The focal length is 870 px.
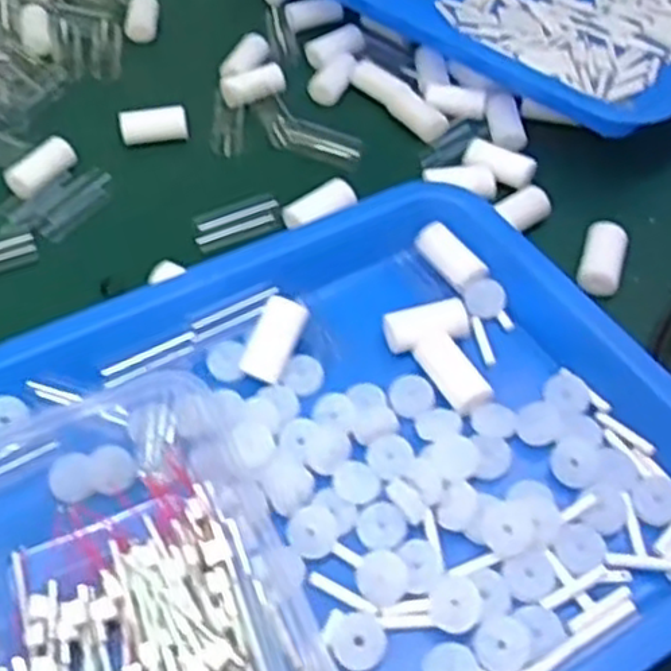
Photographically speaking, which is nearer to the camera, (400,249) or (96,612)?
(96,612)

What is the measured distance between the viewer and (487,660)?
0.35m

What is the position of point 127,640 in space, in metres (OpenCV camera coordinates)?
(-0.080, 0.116, 0.346)

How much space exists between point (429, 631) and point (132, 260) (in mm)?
269

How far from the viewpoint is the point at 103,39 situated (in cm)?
61.2

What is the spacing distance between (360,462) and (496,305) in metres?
0.12

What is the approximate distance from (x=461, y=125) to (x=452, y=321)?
18.2cm

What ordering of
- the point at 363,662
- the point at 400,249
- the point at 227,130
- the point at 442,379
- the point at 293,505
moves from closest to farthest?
the point at 363,662 → the point at 293,505 → the point at 442,379 → the point at 400,249 → the point at 227,130

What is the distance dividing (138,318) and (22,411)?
7.2 cm

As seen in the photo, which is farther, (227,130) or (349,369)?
(227,130)

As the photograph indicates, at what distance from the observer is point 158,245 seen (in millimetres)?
512

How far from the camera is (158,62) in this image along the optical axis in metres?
0.61

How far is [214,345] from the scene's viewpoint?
443 millimetres

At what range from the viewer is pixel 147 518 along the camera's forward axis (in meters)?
0.37

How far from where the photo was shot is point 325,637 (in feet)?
1.16

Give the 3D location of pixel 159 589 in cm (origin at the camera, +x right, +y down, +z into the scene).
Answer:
(-6.9, 9.9, 35.2)

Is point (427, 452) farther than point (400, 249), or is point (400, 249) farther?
point (400, 249)

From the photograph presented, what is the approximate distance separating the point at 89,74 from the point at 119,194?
123 millimetres

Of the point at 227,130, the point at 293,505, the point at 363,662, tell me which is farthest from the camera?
the point at 227,130

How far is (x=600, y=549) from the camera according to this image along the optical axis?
0.38 meters

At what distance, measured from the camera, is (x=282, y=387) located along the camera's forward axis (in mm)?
425

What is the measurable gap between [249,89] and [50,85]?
5.47 inches

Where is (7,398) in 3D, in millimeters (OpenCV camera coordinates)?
(-154, 29, 411)
